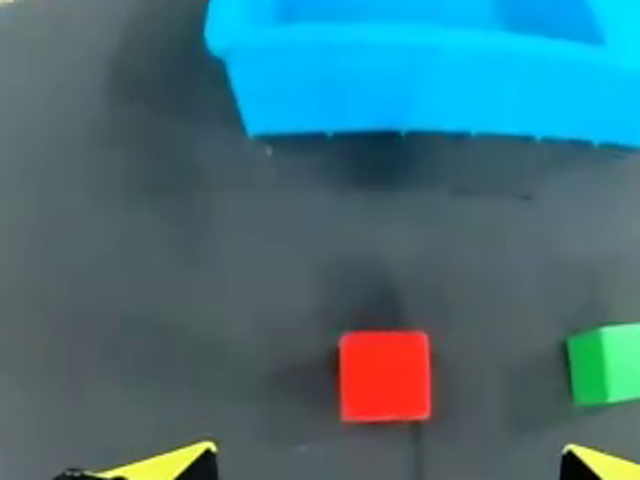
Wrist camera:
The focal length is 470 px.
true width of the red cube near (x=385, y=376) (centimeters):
3
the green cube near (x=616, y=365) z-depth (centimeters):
17
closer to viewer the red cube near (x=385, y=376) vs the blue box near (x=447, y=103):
red cube
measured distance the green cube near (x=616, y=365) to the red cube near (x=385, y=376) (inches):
4
